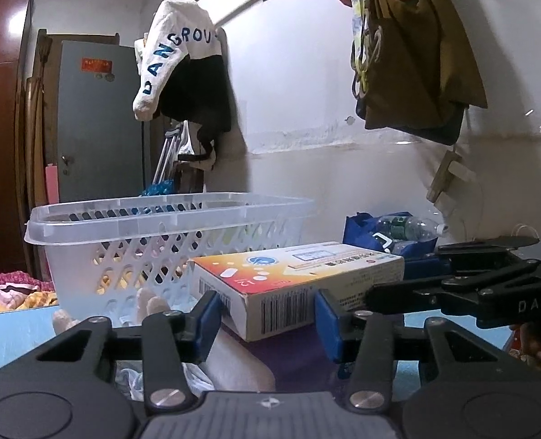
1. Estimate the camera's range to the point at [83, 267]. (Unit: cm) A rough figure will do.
Approximately 22 cm
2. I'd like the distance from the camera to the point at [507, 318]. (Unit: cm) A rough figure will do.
Approximately 14 cm
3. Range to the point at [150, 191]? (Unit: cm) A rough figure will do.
Approximately 181 cm
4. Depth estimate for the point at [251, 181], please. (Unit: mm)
Approximately 1444 mm
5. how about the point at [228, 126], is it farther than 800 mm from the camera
Yes
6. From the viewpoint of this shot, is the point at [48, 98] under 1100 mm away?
No
